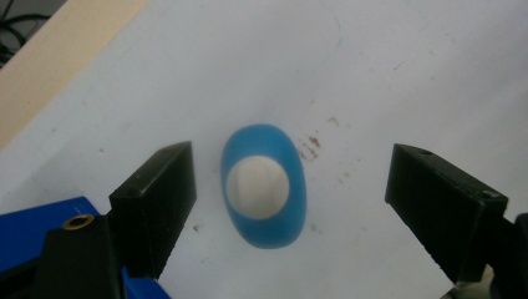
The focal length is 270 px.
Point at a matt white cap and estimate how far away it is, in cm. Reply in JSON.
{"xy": [258, 186], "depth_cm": 13.1}
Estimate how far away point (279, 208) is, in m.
0.140
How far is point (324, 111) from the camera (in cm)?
32.1
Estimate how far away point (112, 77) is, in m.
0.337
